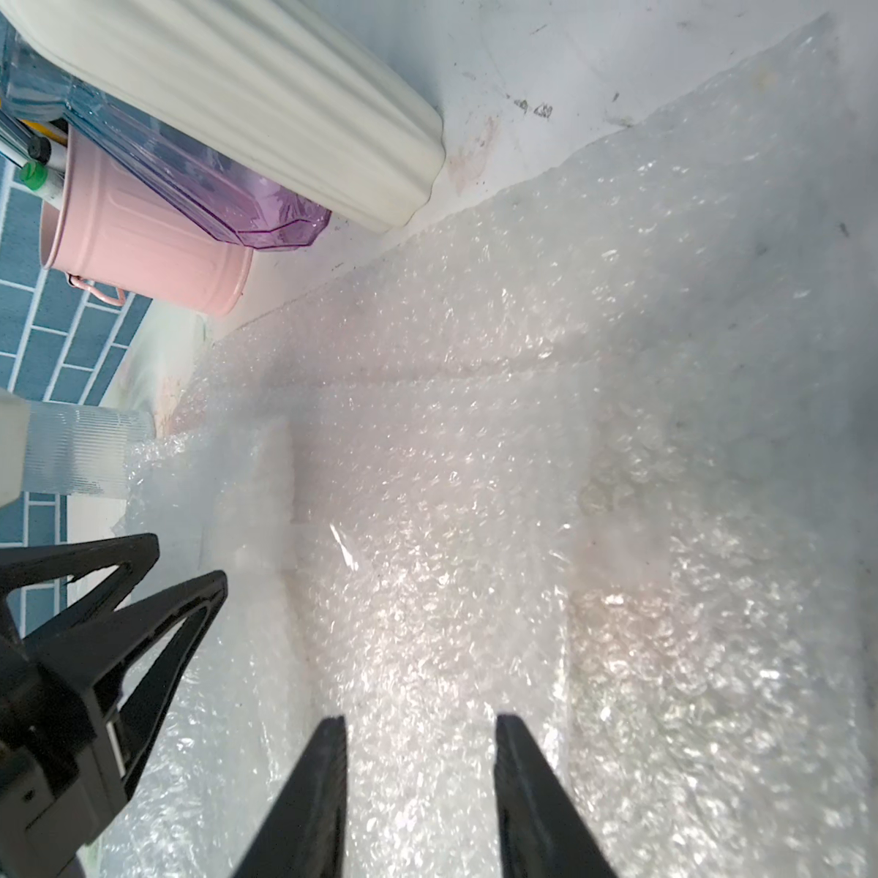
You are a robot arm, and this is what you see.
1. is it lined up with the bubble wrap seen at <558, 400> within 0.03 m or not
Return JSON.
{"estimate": false}
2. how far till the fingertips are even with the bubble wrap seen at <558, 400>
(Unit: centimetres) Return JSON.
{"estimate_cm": 10.4}
